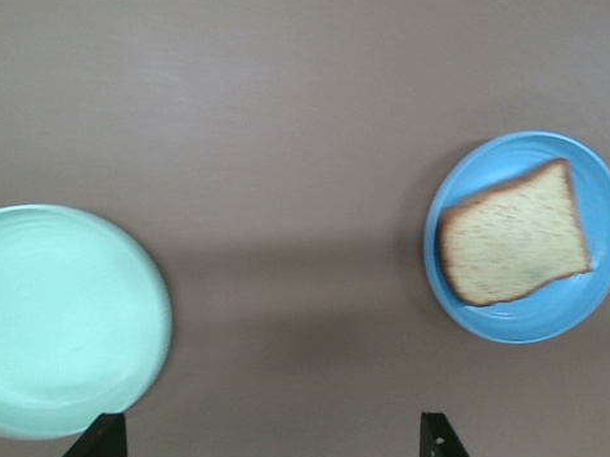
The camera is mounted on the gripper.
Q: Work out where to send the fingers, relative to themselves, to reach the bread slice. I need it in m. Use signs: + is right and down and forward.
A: (0.197, -0.033, 0.293)
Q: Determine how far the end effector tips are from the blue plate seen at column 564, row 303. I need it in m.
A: 0.410
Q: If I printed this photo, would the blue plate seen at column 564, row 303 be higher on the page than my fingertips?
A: yes
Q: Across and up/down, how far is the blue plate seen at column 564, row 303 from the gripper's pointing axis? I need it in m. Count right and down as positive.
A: (0.260, 0.032)
